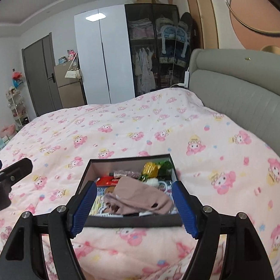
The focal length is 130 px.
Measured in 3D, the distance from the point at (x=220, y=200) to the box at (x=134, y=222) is 23.4cm.
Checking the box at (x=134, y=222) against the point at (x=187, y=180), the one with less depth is the box at (x=134, y=222).
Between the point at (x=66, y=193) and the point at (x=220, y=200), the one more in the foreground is the point at (x=220, y=200).
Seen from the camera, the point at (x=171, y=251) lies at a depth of 21.1cm.
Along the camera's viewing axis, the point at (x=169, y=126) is 67.5cm out.
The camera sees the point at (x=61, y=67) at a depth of 161.5cm.
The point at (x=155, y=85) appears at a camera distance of 190.7cm.
